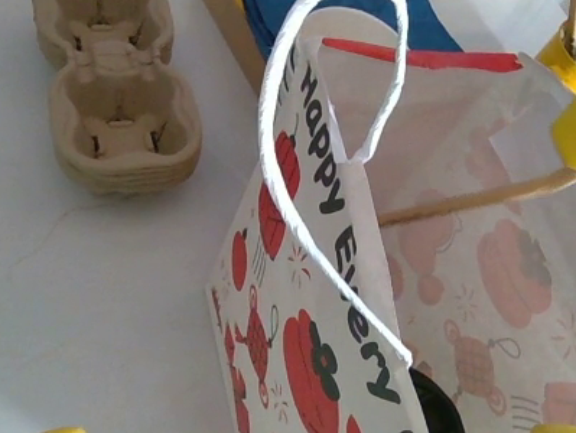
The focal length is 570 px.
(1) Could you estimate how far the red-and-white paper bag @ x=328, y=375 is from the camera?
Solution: Approx. 0.219m.
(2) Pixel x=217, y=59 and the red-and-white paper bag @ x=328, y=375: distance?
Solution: Approx. 0.423m.
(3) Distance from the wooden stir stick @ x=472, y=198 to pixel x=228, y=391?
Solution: Approx. 0.217m.
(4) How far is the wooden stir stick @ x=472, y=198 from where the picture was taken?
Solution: Approx. 0.307m.
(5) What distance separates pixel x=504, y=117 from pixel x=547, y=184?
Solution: Approx. 0.048m.
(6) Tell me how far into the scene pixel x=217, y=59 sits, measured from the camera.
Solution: Approx. 0.571m.
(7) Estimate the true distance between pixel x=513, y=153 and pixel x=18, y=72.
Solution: Approx. 0.417m.
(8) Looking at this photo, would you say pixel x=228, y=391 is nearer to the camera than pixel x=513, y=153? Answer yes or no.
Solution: No.
